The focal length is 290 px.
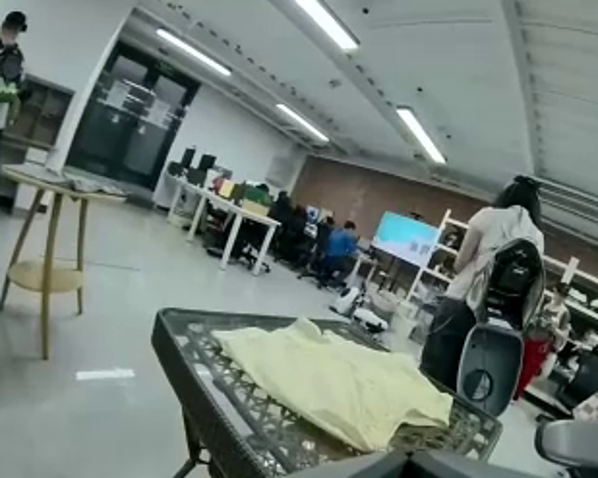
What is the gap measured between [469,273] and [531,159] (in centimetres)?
261.7

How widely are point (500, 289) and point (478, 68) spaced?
2.33 metres

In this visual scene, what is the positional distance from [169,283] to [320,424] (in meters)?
2.60

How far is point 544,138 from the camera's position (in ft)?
8.13

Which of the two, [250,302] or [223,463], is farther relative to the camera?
[250,302]

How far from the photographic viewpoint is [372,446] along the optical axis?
343 millimetres

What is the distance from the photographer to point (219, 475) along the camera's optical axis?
1.816ft

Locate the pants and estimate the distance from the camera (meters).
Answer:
[343,386], 0.506 meters

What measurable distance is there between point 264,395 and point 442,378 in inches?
41.62

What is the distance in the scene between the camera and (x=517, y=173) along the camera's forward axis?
136.79 inches

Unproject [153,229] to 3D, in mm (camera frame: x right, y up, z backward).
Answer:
(-2053, 188, -4324)

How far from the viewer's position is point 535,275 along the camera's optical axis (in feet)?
3.25

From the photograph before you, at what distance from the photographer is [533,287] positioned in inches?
39.11

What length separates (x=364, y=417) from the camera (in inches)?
16.51

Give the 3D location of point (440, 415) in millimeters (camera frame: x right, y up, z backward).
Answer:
(269, -353, -469)

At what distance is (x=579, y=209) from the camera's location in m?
2.67

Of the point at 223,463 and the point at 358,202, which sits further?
the point at 358,202

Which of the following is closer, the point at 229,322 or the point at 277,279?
the point at 229,322
